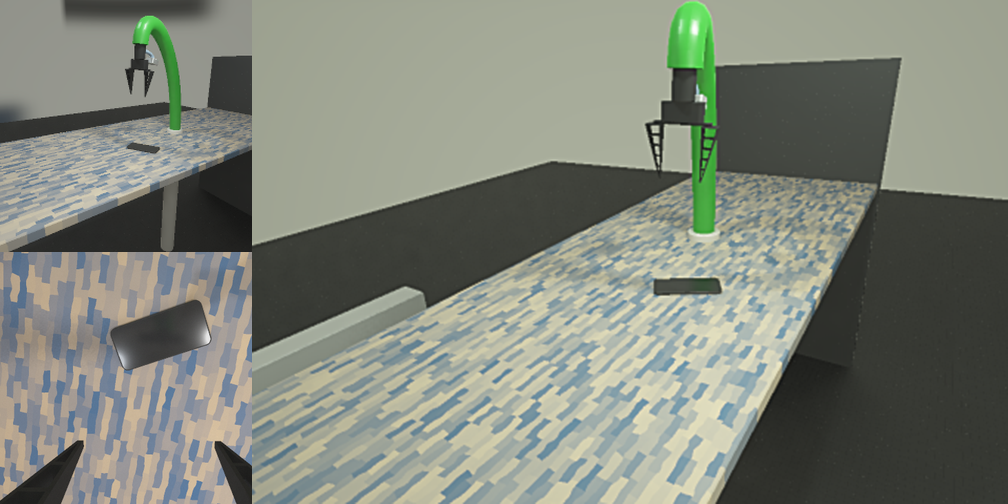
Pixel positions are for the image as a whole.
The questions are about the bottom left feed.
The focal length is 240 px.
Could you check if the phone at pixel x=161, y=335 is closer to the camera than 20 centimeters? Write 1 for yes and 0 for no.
0
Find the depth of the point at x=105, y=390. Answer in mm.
About 413 millimeters
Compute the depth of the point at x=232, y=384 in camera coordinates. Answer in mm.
About 376 millimeters
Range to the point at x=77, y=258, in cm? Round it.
About 36 centimeters
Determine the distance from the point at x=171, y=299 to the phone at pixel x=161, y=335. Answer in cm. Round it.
About 6 centimeters
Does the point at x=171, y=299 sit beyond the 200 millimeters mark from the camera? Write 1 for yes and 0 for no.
1
